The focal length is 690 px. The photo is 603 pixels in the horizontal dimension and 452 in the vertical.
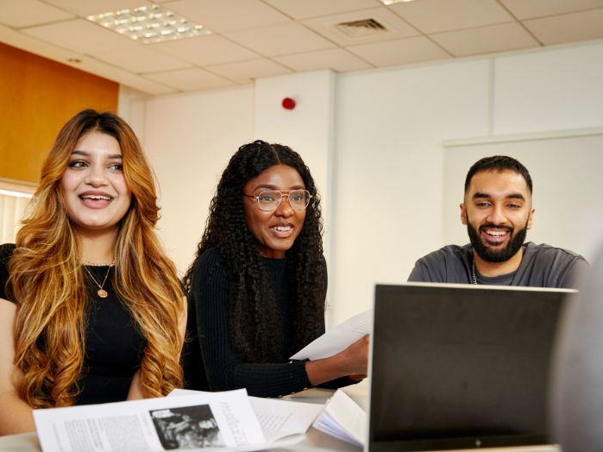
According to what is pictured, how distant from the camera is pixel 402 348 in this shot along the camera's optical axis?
43.1 inches

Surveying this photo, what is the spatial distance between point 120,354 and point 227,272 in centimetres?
39

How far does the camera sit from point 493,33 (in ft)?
15.0

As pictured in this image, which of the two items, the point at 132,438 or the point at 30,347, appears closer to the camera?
the point at 132,438

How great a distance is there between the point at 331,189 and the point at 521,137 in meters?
1.53

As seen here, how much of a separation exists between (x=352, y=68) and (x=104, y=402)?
13.6 ft

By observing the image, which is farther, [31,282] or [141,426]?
[31,282]

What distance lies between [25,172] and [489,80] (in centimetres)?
370

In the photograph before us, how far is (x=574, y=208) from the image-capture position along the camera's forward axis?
4654 mm

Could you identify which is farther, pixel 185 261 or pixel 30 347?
pixel 185 261

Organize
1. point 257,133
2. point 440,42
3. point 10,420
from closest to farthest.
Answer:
point 10,420 → point 440,42 → point 257,133

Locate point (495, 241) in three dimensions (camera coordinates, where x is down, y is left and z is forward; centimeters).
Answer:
(6, -69, 245)

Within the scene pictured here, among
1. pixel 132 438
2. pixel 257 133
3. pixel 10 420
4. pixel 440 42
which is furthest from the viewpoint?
pixel 257 133

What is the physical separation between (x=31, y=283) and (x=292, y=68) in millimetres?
4039

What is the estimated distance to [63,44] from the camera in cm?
507

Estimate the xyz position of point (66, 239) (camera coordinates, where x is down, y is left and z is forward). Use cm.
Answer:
(4, 66, 194)

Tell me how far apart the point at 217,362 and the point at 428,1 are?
9.65 ft

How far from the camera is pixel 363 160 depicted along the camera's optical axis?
218 inches

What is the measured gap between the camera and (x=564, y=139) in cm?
474

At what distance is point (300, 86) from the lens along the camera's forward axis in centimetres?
568

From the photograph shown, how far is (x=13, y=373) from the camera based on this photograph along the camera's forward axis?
1.74 metres

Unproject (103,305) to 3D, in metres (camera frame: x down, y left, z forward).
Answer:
(0.22, 0.55, 1.93)

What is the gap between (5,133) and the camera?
17.9 ft
